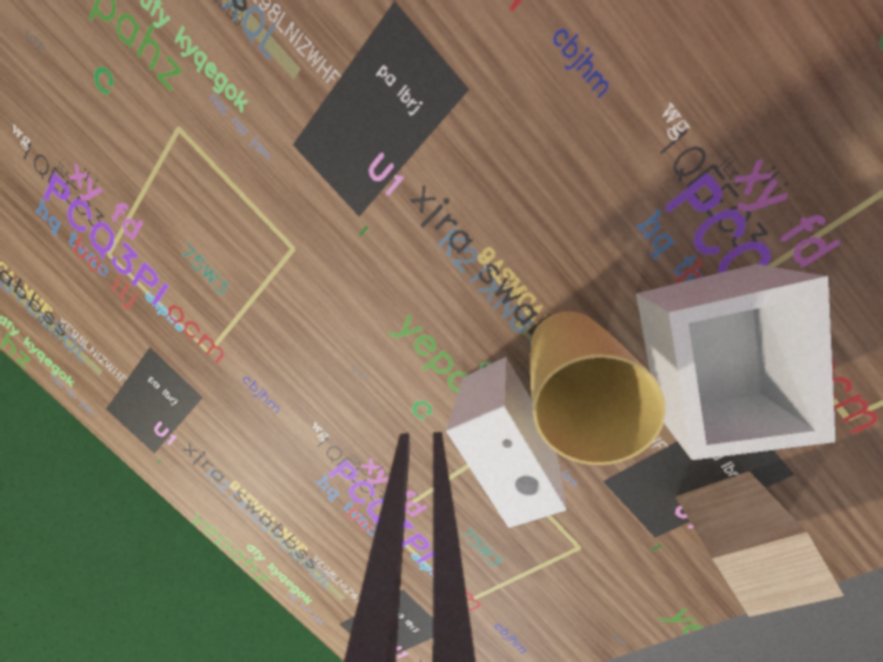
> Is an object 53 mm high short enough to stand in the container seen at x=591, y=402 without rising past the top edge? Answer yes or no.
Yes.
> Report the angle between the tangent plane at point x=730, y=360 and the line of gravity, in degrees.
90
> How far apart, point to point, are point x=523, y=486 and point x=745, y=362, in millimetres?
148
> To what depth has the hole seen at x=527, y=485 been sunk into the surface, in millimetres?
9
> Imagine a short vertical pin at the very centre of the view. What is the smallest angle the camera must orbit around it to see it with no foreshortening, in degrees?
69
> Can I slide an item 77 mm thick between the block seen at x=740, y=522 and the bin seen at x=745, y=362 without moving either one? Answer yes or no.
No.
